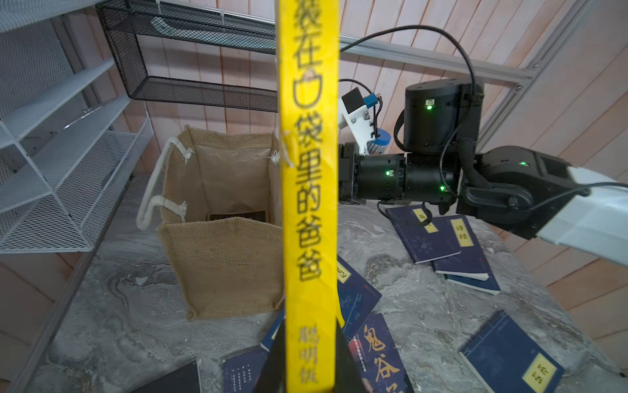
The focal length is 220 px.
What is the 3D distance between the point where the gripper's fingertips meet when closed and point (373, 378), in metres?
0.378

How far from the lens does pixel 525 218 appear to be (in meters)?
0.186

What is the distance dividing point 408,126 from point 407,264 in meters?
0.432

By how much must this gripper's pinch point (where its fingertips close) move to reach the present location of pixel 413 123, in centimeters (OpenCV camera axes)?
(10.2, -12.1, 11.9)

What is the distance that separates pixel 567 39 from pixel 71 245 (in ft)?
3.903

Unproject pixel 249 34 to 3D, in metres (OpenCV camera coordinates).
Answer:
(-0.105, -0.276, 0.390)

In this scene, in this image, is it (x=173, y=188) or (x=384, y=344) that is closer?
(x=173, y=188)

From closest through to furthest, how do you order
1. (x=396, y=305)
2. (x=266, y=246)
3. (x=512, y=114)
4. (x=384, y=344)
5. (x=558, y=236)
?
(x=558, y=236) < (x=266, y=246) < (x=384, y=344) < (x=396, y=305) < (x=512, y=114)

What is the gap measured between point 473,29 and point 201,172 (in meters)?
0.773

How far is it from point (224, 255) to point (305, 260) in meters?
0.288

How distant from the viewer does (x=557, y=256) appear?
61.6 centimetres

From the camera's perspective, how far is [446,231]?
0.619 meters

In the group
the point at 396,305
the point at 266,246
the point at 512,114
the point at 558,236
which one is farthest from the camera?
the point at 512,114

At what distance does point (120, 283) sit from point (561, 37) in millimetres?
1212

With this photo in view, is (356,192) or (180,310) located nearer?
(356,192)

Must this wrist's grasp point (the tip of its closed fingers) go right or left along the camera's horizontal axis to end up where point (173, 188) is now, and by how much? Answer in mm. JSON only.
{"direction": "left", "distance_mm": 205}

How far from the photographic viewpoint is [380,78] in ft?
2.057

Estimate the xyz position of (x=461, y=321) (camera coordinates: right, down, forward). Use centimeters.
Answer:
(33.5, 24.7, 48.1)

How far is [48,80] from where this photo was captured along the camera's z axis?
39.7 cm

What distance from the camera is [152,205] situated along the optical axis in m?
0.282

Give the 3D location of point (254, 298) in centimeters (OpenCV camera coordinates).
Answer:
(-10.1, 17.0, 41.1)

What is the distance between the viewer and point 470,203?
0.198m

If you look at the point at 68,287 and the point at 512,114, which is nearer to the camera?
the point at 68,287

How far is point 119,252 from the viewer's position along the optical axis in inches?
18.52

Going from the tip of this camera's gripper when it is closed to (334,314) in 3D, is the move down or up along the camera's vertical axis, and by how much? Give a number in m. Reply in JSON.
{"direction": "up", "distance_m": 0.021}

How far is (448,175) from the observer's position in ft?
0.726

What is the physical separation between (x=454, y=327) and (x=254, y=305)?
42.4 cm
